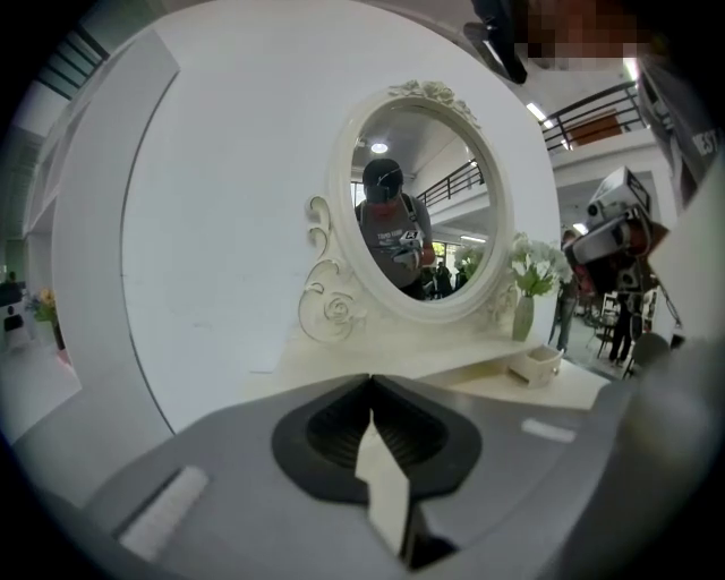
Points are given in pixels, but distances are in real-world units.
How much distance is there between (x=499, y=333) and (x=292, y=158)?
70.9cm

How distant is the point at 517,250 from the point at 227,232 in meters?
0.746

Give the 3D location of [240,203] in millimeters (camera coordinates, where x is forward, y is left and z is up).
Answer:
(290, 267, 189)

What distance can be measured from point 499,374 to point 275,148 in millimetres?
783

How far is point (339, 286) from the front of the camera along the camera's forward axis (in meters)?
0.335

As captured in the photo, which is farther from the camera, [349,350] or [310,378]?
[349,350]

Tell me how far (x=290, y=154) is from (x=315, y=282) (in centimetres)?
28.6

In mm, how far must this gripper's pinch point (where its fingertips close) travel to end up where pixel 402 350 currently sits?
290

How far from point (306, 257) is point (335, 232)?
0.076 m

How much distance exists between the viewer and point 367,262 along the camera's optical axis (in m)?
0.331

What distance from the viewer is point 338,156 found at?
11.66 inches

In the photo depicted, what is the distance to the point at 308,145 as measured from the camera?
0.293m

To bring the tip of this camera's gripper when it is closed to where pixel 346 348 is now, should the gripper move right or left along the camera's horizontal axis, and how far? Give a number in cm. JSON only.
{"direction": "left", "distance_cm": 5.2}

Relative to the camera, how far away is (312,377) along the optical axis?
0.949 ft

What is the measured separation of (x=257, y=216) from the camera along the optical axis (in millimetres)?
300

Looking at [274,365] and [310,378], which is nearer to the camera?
[310,378]

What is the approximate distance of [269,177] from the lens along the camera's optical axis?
0.291 m

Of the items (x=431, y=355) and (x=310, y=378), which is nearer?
(x=310, y=378)

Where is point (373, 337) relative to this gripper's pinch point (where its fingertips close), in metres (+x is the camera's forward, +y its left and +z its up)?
(0.259, -0.006, -0.045)

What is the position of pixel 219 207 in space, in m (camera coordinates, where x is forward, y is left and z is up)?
(0.283, 0.323, 0.185)

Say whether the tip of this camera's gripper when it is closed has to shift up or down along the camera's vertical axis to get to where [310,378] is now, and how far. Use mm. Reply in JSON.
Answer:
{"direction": "down", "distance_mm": 106}

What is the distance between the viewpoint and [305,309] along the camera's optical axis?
12.79 inches

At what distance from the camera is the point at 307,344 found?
1.091 ft

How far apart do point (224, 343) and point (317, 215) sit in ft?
1.168

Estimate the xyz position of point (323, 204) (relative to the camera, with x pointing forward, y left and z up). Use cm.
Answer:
(30.7, 8.4, 17.1)
